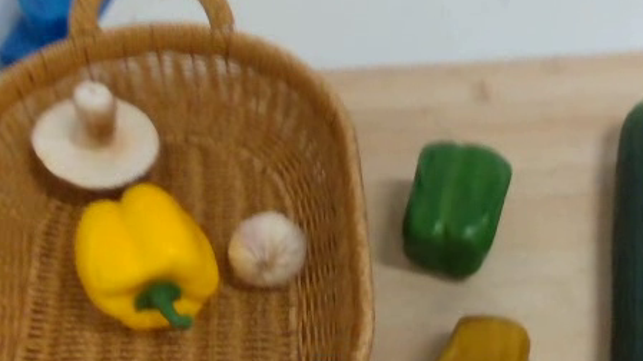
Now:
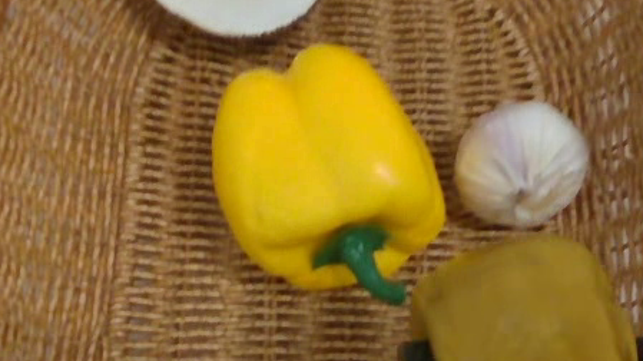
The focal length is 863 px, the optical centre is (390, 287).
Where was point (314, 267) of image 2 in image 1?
[137, 310]
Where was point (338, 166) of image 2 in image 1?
[143, 246]
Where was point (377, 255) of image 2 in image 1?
[177, 303]
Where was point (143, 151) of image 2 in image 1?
[40, 261]
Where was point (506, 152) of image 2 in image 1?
[251, 240]
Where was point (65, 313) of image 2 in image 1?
out of view
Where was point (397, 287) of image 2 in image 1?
[187, 319]
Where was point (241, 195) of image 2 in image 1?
[88, 267]
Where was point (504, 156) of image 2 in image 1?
[251, 242]
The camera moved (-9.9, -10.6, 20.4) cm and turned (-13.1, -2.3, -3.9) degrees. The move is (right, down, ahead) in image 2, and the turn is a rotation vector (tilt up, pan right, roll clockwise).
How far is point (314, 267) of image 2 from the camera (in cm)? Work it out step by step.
Same point in image 1: (137, 310)
Lens distortion: small
Without the rotation = (137, 310) rotated by (13.1, 2.3, 3.9) degrees = (175, 95)
Parallax in y = 95 - 267 = -172 px
Pixels from centre = 95 - 287 = -192 px
Depth = (focal length · move down - pixels from centre · move ahead) / parallax = (863 · (-10.6) - (-192) · 20.4) / (-172) = (-9147.8 - (-3916.8)) / (-172) = -5231 / (-172) = 30.4 cm
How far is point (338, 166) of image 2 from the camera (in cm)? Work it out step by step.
Same point in image 1: (143, 246)
Lens distortion: small
Without the rotation = (143, 246) rotated by (13.1, 2.3, 3.9) degrees = (181, 28)
Parallax in x = 181 - 338 = -157 px
Pixels from centre = 181 - 390 = -209 px
Depth = (focal length · move right - pixels from centre · move ahead) / parallax = (863 · (-9.9) - (-209) · 20.4) / (-157) = (-8543.7 - (-4263.6)) / (-157) = -4280.1 / (-157) = 27.3 cm
